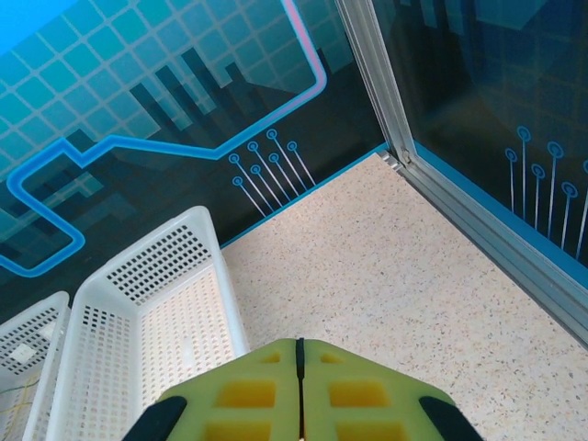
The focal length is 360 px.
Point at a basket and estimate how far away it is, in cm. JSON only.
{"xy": [156, 322], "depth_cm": 60.3}
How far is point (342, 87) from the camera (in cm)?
57.2
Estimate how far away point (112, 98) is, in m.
0.485
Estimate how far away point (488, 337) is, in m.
0.367
